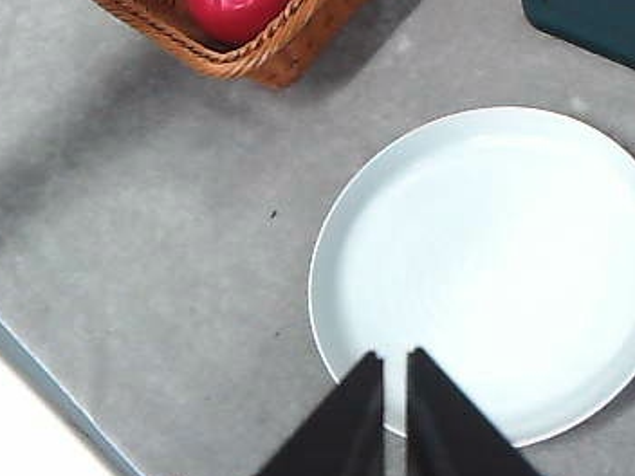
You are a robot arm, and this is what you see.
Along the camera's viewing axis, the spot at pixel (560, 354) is 15.0 inches out.
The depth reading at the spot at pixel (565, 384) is 14.7 inches.
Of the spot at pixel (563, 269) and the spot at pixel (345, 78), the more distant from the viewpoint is the spot at pixel (345, 78).
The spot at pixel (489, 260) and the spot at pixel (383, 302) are 2.4 inches apart.
